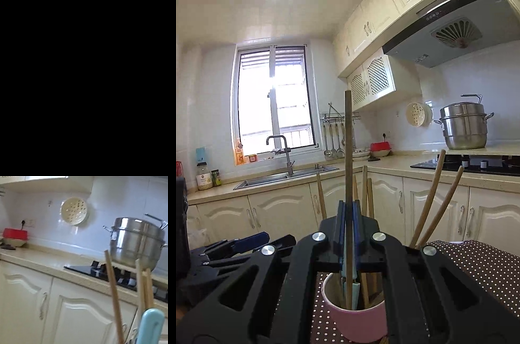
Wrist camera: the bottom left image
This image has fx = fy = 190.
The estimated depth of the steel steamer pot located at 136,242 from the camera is 36.0 in.
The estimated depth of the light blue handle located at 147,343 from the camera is 6.2 in.
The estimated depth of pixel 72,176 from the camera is 47.2 in.
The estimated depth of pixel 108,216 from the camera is 53.9 in.
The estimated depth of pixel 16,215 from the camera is 69.4 in.
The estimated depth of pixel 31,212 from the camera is 66.4 in.
